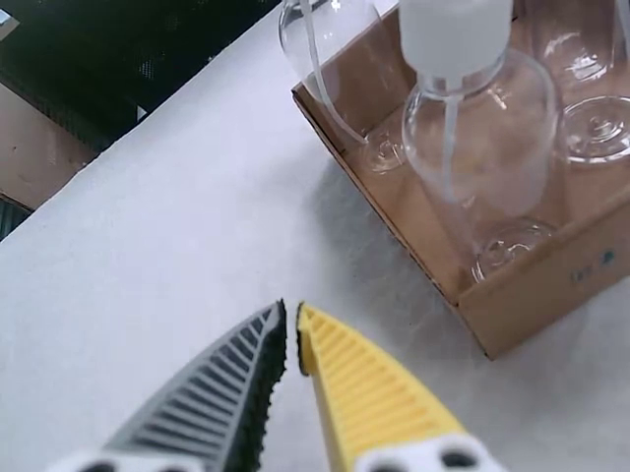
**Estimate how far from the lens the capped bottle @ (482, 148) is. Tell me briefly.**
Roughly 10.1 centimetres.

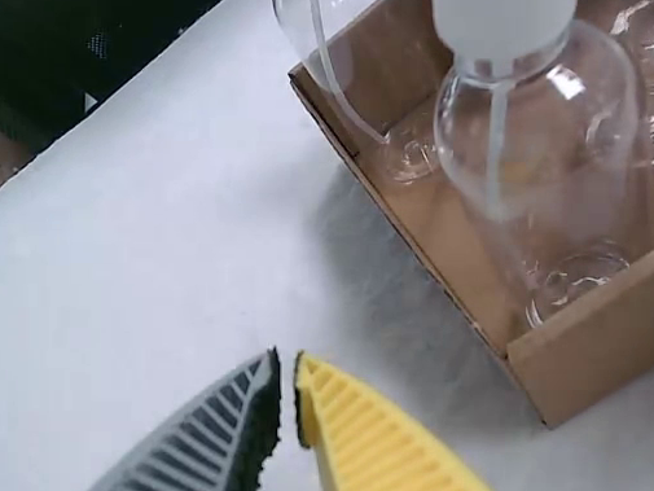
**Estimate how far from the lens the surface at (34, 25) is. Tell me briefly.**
Roughly 44.7 centimetres.

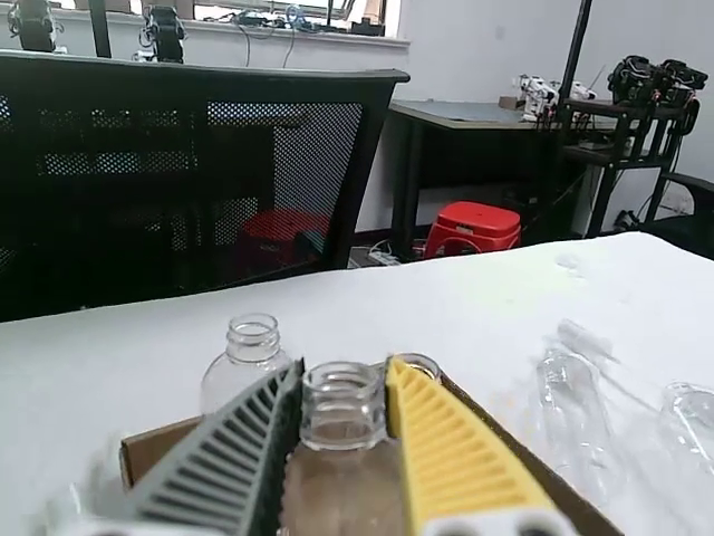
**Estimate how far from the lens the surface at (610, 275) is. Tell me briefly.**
Roughly 51.2 centimetres.

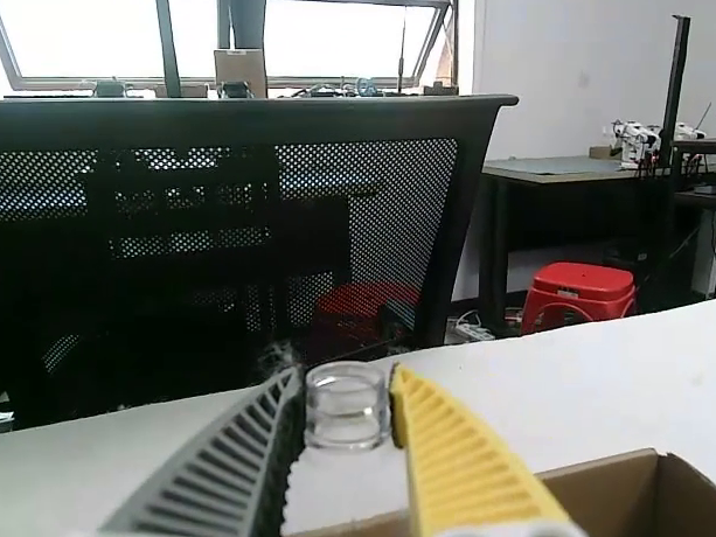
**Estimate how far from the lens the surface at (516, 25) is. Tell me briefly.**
Roughly 215.8 centimetres.

